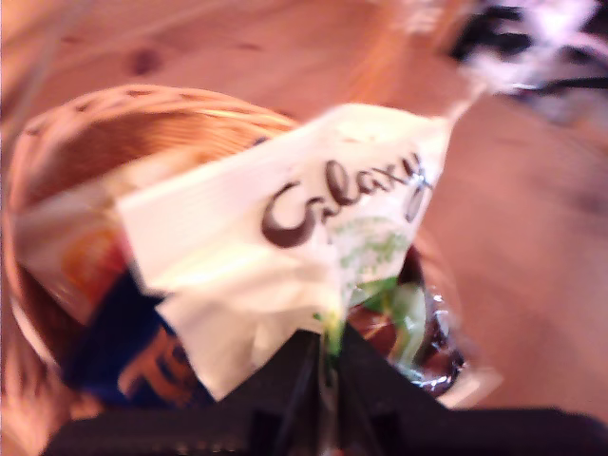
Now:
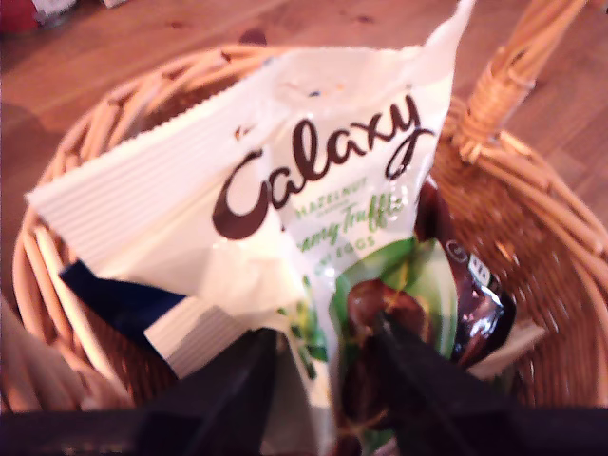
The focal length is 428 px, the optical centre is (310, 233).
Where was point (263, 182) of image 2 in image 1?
moved
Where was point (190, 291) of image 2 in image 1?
moved
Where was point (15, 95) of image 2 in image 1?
out of view
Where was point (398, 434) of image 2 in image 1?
on the gripper
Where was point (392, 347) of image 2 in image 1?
on the gripper
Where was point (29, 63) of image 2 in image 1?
out of view
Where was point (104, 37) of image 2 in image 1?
out of view
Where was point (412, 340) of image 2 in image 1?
on the gripper
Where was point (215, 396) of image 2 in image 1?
on the gripper
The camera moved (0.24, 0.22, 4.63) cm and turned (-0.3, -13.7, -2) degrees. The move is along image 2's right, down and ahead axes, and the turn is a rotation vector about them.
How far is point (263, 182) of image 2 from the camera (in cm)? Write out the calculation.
Same point in image 1: it moved, so can't triangulate
Depth ~ 10.0 cm
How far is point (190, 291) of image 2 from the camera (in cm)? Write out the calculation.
Same point in image 1: it moved, so can't triangulate
Depth ~ 10.2 cm
